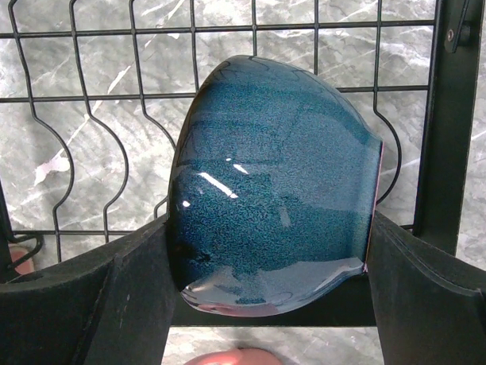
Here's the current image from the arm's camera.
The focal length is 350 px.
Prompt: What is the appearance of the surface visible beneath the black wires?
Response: Grey and marbled

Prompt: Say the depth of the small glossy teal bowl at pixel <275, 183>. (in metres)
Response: About 0.111 metres.

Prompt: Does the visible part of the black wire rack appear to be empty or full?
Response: Empty

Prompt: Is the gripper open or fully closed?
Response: The gripper is not fully closed, as its fingers are apart on either side of a glossy blue object.

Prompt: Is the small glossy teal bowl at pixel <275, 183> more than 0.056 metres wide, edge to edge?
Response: Yes.

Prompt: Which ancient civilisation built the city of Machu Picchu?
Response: The Inca

